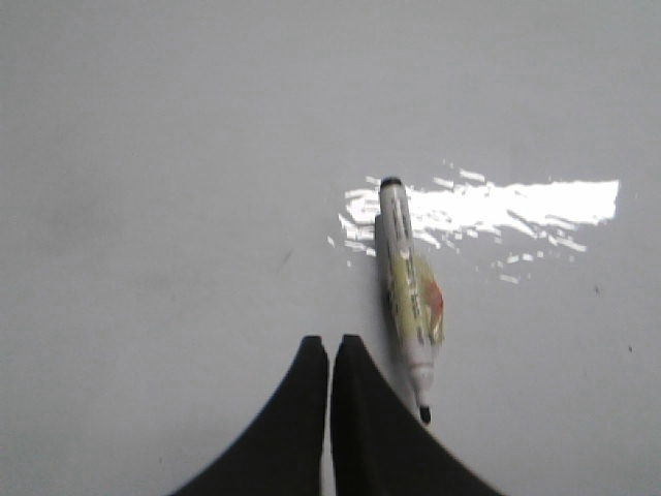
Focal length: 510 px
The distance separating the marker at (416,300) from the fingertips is 6.1 inches.
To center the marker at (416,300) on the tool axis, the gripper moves 1.8 inches right and 2.2 inches down.
